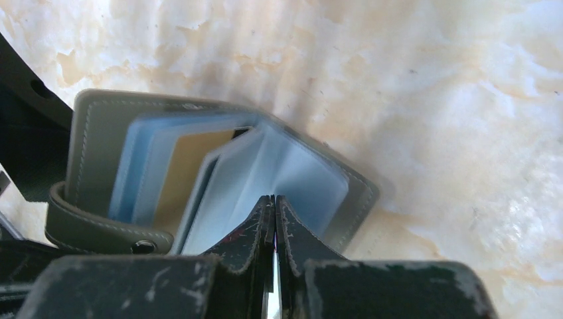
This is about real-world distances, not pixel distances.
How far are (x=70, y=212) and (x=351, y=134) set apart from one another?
120 millimetres

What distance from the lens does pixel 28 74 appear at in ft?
0.382

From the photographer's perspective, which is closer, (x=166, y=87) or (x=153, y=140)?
(x=153, y=140)

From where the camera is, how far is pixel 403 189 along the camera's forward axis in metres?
0.128

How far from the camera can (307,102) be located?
0.143 metres

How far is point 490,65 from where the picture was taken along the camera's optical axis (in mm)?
105

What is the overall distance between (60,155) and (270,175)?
9.8cm

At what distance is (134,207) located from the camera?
0.357 feet

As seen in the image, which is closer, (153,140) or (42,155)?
(153,140)

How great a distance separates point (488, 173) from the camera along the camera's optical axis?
111mm

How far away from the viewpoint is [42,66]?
267mm

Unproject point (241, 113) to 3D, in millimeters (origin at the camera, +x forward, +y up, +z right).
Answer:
(141, 23, -19)

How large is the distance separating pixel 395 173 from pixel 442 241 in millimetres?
35

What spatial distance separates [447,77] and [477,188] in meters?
0.046

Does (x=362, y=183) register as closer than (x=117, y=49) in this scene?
Yes

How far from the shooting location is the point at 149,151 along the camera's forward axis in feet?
0.332

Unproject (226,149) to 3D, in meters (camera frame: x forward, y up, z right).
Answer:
(0.111, 0.005, -0.022)

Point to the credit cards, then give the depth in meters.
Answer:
(186,167), 0.116 meters
